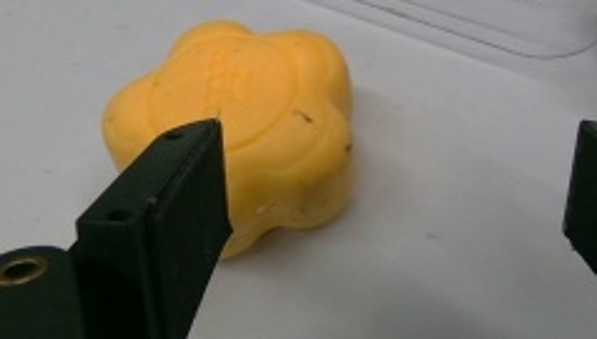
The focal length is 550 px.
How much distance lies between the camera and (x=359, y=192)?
5.90 inches

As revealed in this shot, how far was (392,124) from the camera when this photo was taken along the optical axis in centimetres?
16.1

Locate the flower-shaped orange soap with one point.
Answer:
(234,129)

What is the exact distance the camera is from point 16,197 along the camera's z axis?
17.0 centimetres

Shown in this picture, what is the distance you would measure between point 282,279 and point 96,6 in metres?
0.141

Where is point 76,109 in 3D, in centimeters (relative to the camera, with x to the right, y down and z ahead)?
(-7.3, -2.0, 18.6)

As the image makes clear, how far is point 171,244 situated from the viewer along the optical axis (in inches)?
2.93

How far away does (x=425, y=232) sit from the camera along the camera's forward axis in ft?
0.459

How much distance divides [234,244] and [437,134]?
66mm

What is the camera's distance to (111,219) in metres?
0.070

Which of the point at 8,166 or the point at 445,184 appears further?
the point at 8,166

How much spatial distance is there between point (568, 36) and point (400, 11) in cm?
5.7

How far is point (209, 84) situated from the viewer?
13.3cm

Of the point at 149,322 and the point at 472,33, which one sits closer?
the point at 149,322

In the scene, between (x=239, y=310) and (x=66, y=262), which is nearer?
(x=66, y=262)

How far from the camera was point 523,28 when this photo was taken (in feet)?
0.567

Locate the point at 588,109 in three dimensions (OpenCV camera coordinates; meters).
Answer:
(0.085, -0.018, 0.152)

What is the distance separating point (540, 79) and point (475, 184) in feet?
0.145
